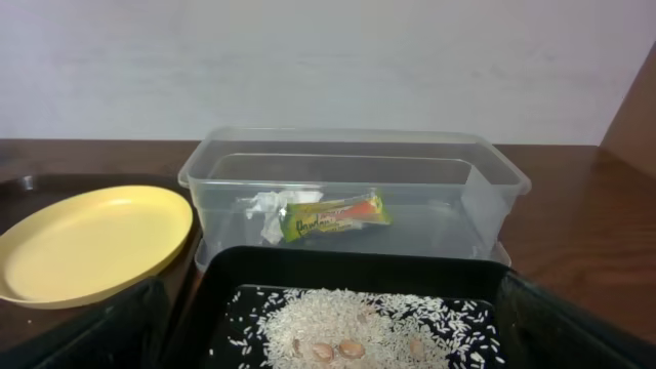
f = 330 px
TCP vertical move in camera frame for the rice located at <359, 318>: down
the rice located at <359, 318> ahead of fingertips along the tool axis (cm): 14.0
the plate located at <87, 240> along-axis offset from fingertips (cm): 23.0
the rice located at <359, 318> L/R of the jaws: right
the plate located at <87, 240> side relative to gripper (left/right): left
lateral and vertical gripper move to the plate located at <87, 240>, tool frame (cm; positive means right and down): (-26.2, 13.6)
